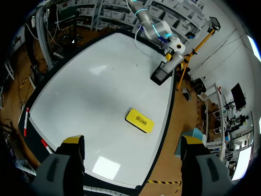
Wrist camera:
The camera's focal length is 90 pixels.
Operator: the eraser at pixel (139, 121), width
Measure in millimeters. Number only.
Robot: 53
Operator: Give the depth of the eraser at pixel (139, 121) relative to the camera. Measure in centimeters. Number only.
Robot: 31.5
